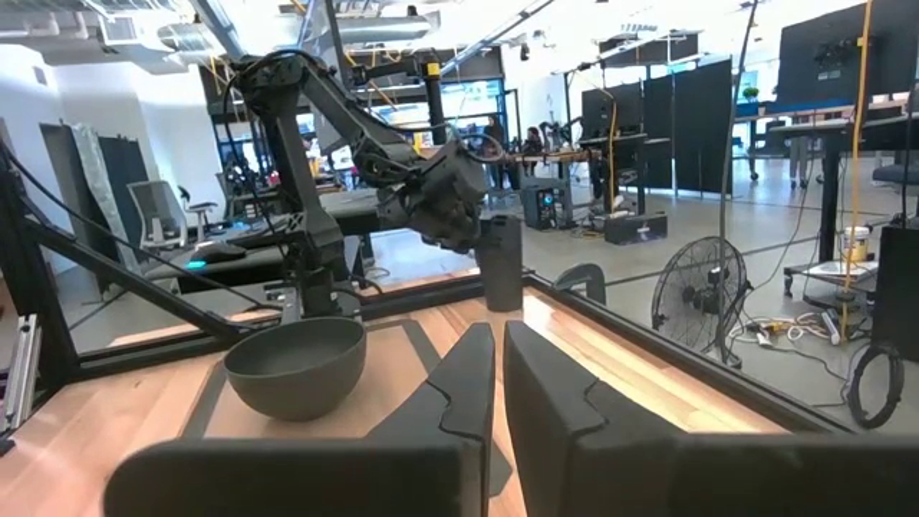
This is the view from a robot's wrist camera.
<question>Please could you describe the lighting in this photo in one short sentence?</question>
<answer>The scene is brightly lit, with some overexposed areas near the ceiling and windows.</answer>
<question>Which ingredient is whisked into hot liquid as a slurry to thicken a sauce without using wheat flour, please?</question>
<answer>Cornstarch, mixed with cold water</answer>
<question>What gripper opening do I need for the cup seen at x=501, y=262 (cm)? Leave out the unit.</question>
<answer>6.3</answer>
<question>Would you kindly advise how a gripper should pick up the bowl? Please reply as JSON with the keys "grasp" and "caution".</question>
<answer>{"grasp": "pinch the rim with one finger inside and one outside", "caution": "keep it level and grip gently so it does not tip"}</answer>
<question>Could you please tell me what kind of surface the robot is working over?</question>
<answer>A light wooden tabletop</answer>
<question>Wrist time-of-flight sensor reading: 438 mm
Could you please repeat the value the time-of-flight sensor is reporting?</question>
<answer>438 mm</answer>
